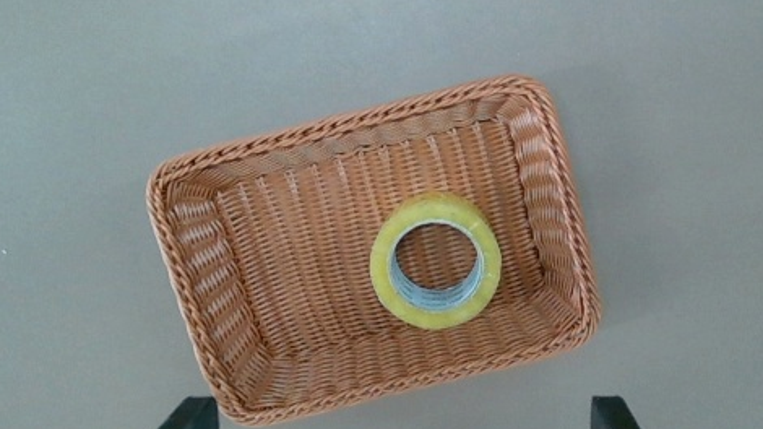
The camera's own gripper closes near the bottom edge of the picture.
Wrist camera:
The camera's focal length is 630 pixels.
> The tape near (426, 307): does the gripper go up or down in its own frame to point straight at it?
Down.
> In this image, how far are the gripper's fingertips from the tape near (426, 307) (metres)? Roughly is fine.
Approximately 0.39 m.
